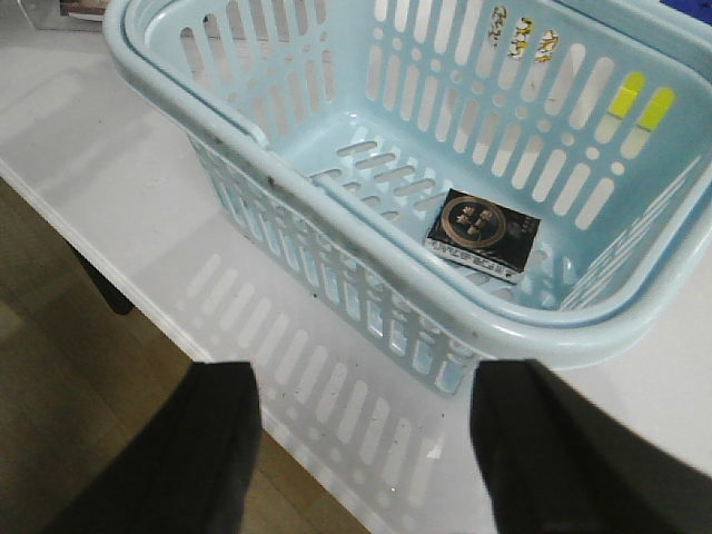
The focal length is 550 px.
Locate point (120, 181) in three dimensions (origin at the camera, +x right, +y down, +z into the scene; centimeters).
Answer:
(-19.8, -6.2, 47.1)

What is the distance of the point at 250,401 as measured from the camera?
0.337ft

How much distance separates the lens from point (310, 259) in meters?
0.37

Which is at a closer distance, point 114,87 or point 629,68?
point 629,68

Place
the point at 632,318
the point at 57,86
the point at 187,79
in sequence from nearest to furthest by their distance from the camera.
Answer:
the point at 632,318 < the point at 187,79 < the point at 57,86

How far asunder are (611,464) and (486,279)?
1.151ft

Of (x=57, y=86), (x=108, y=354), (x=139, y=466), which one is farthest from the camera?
(x=108, y=354)

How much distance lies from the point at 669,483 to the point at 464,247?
1.100 ft

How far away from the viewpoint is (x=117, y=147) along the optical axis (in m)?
0.49

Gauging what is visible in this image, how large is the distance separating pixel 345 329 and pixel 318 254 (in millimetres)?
92

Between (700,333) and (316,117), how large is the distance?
1.136 feet

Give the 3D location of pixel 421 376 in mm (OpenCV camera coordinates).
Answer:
(46, 82, 368)

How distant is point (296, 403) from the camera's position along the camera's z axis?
37.3 centimetres

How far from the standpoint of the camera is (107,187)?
1.535 ft

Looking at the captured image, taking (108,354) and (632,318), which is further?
(108,354)

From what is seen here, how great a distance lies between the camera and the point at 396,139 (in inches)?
19.33

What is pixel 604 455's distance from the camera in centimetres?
7.6

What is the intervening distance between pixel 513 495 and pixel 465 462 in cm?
29.2

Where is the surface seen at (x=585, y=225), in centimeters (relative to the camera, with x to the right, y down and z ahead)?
(17.4, -2.2, 41.1)

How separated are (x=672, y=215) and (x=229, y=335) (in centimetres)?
28.8

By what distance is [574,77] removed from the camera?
34.8cm

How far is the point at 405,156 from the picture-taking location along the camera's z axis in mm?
482

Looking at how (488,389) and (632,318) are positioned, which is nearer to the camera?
(488,389)
